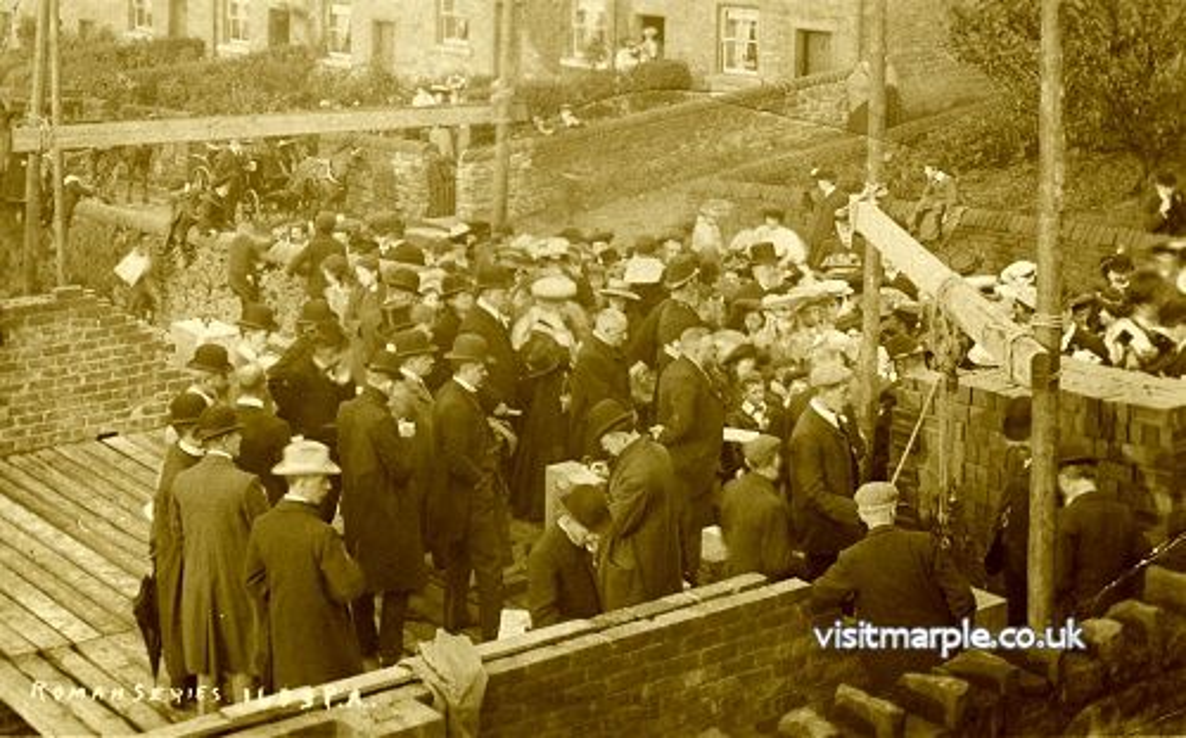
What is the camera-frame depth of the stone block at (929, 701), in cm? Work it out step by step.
Edges: (897, 692), (968, 692)
Physical size across the view ≈ 31.8 cm
Apparent size = 968 − 897 = 71 px
Focal length ≈ 2070 px
Depth = focal length × physical size ÷ apparent size = 2070 × 31.8 ÷ 71 = 927.1 cm
